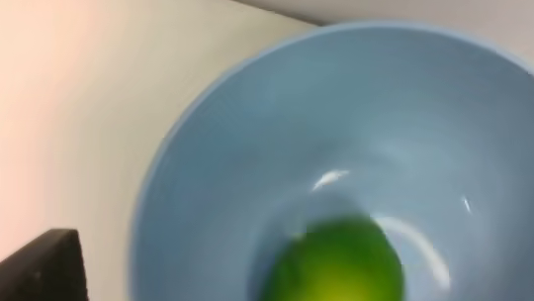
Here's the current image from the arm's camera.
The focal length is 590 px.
Question: Break down the path from the hand to the lime near <331, 295> into its three gripper-frame parts.
Answer: 0.7 cm right, then 8.0 cm down, then 9.7 cm forward

Question: how far ahead of the gripper tips is the bowl near <417, 127> along its axis
Answer: about 17.4 cm

Question: Tell me if the bowl near <417, 127> is further right than the fingers. Yes or no?
Answer: yes

